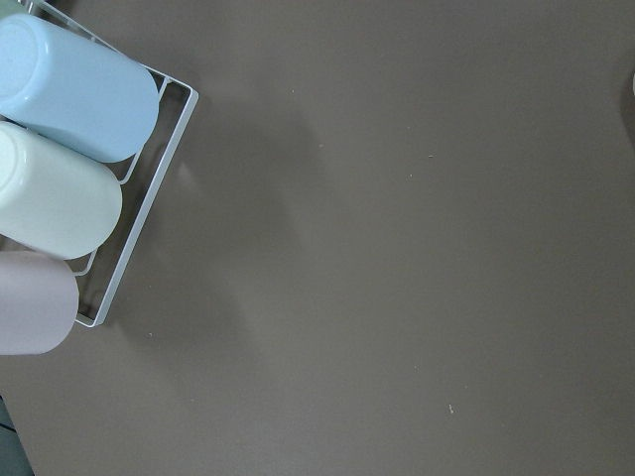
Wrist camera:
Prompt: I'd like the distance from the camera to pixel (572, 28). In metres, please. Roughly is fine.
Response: Estimated at 0.36 m.

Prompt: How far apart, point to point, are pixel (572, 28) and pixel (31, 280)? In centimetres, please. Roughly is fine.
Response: About 43 cm apart.

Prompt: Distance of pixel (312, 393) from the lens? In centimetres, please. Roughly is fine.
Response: Estimated at 39 cm.

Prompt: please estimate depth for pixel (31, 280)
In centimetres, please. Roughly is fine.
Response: Its depth is about 30 cm.

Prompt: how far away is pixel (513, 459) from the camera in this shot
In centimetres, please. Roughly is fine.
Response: Somewhere near 37 cm.

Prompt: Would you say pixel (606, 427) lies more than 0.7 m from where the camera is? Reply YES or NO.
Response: NO.

